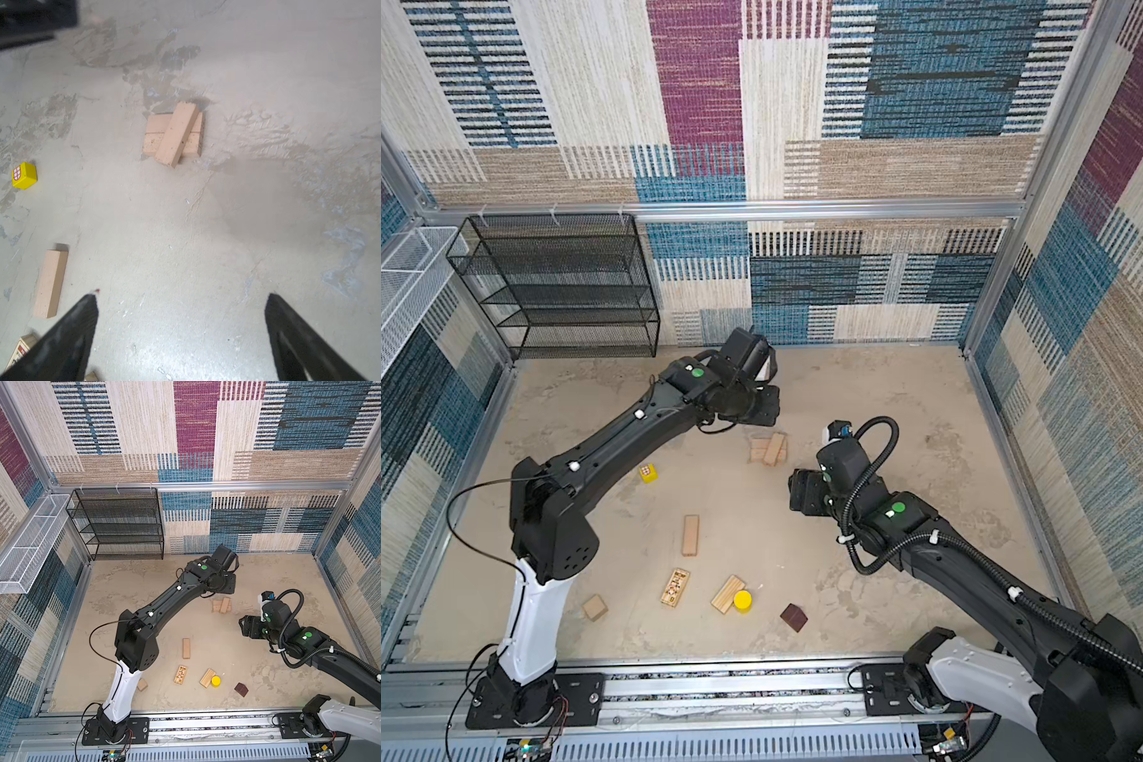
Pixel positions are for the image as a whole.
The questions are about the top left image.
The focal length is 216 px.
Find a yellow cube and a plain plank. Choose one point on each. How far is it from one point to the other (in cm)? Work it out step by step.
Yellow cube: pixel (23, 176), depth ≈ 33.1 cm
Plain plank: pixel (52, 284), depth ≈ 27.2 cm
Offset in the image plane ≈ 15.2 cm
Depth offset = 33.1 − 27.2 = 5.9 cm
Distance = √(offset in the image plane² + depth offset²) = √(15.2² + 5.9²) = 16.3 cm
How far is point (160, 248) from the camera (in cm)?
25.3
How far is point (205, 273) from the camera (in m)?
0.230
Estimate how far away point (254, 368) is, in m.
0.196
